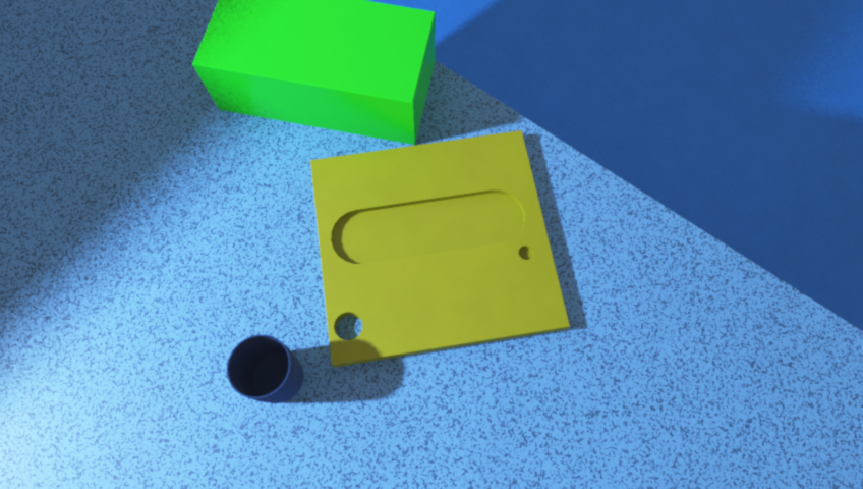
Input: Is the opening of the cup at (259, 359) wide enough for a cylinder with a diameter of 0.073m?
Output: No.
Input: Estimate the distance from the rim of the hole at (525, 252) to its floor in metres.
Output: About 0.006m.
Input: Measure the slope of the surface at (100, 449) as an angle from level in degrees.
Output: About 0 degrees.
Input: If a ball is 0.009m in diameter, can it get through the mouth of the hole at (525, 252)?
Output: Yes.
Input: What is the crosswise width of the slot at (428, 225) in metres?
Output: About 0.050m.
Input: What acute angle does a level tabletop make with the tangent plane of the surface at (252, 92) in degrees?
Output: About 90 degrees.
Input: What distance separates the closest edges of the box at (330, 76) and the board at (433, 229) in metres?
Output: About 0.007m.
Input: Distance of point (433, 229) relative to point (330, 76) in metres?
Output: About 0.156m.
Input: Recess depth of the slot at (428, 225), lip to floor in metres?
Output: About 0.007m.
